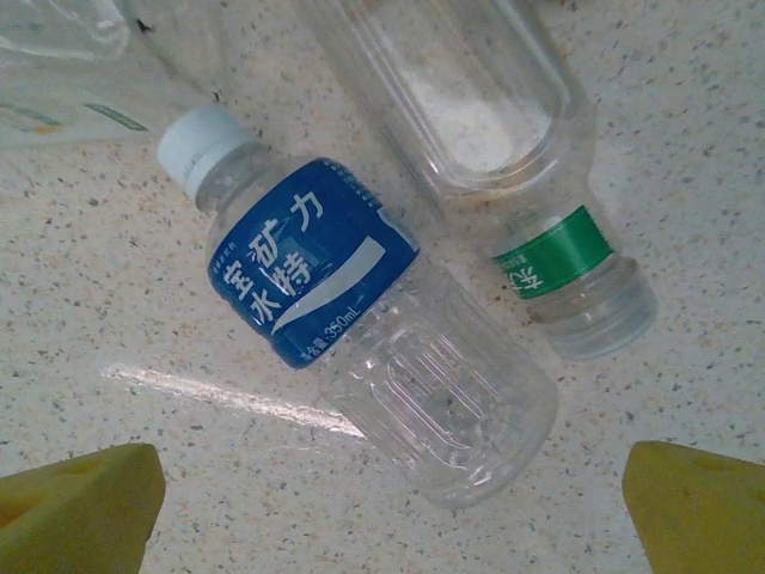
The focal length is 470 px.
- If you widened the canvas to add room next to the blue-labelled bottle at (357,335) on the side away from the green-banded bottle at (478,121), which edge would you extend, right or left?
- Left.
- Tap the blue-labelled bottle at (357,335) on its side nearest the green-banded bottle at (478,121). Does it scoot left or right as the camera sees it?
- Left.
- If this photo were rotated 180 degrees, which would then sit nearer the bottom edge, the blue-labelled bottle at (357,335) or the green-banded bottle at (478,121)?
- The green-banded bottle.
